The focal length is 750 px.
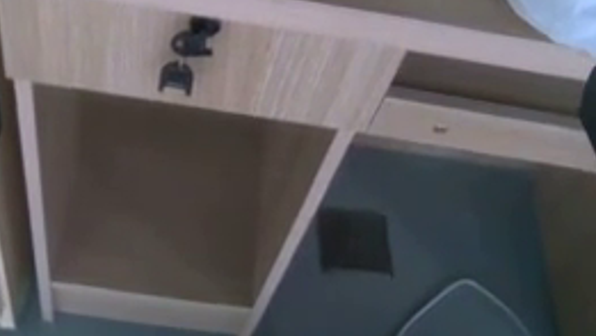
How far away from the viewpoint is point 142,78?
0.569 meters

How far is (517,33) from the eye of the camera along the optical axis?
52.7cm

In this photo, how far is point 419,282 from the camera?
3.968 feet

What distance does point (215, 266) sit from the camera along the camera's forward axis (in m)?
1.010

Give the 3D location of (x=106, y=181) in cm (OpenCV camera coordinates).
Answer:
(-27.3, 2.2, 103.4)

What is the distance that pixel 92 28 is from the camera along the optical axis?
52.5 cm

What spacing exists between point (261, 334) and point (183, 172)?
0.262 metres

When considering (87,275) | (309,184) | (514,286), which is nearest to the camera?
(309,184)

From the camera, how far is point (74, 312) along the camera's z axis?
40.59 inches

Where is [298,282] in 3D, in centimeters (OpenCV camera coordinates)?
(-0.6, 17.7, 116.1)

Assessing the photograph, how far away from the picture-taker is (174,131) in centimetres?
110.8

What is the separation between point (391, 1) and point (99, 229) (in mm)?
617

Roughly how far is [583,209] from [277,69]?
2.603 ft

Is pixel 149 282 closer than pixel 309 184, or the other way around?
pixel 309 184

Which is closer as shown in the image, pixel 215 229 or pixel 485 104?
pixel 485 104

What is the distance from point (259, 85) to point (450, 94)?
156 millimetres

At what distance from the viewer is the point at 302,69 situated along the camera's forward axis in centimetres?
57.0

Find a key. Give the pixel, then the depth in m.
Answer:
[176,72], 0.536 m
